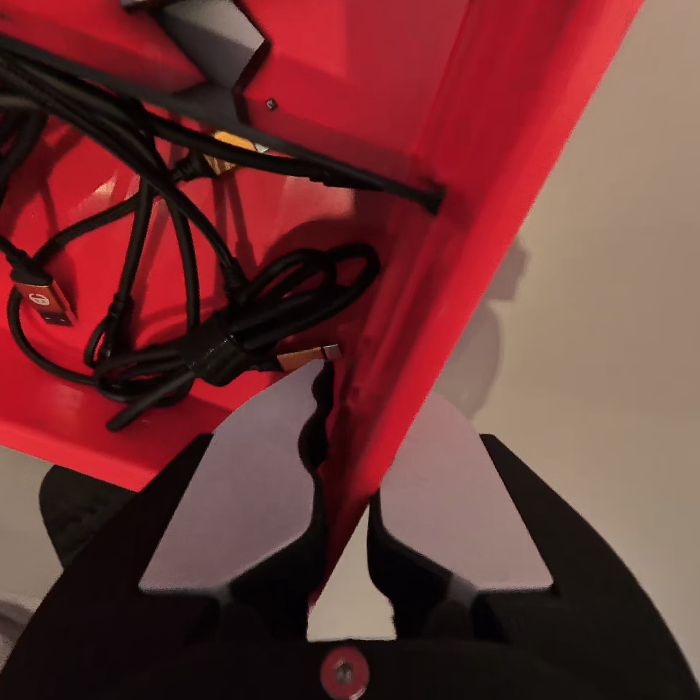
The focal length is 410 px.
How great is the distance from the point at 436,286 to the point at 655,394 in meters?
0.151

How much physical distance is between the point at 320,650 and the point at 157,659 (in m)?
0.022

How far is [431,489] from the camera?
0.258ft

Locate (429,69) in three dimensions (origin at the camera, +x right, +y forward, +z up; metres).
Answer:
(0.023, 0.129, 0.081)

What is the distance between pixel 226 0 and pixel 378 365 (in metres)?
0.111

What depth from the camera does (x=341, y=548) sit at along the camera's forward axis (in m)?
0.095

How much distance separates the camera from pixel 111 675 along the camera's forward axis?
49mm

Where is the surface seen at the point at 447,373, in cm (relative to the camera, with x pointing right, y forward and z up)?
(4.3, 17.9, -1.2)

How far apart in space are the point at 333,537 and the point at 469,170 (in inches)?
3.25

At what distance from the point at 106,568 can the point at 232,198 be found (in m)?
0.129

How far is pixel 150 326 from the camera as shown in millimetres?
186

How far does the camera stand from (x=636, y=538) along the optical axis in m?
0.204

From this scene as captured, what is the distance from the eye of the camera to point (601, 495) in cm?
19.6

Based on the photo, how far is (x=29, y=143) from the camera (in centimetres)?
14.2

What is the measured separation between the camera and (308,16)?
0.128 m

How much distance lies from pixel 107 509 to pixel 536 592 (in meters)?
0.249

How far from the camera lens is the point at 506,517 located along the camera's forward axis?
7.2 cm

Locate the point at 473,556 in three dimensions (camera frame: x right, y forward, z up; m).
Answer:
(0.021, 0.065, -0.035)
